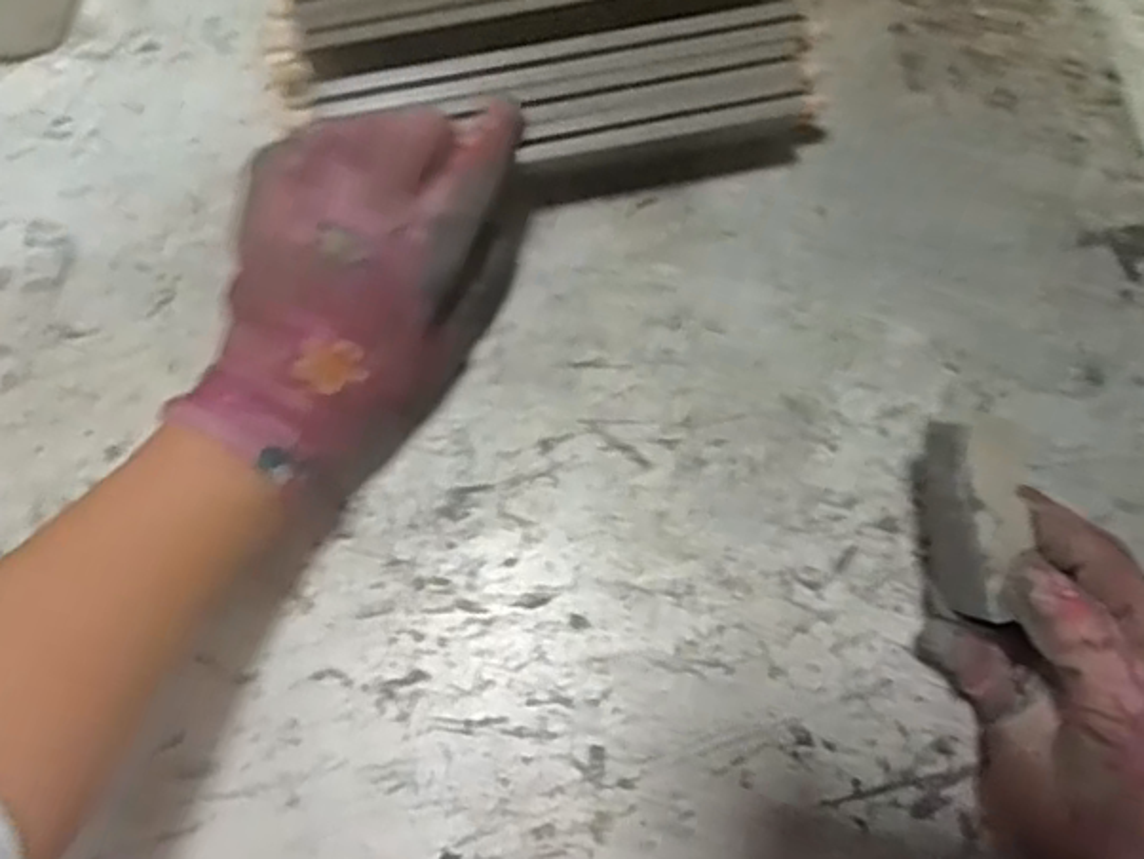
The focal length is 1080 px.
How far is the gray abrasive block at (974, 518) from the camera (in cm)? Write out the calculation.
Edge pixels: (967, 415), (987, 623)
Real size ≈ 7.3 cm
Apparent size = √((987 - 967)² + (623 - 415)²) = 209 px
Distance from the camera = focal length · real size / apparent size = 1080 · 7.3 / 209 = 37.7 cm
